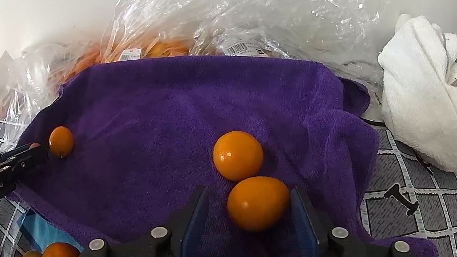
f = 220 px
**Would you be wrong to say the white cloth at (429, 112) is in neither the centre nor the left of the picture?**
No.

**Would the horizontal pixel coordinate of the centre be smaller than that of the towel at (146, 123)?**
No.

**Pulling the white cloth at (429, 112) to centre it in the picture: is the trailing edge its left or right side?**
Right.

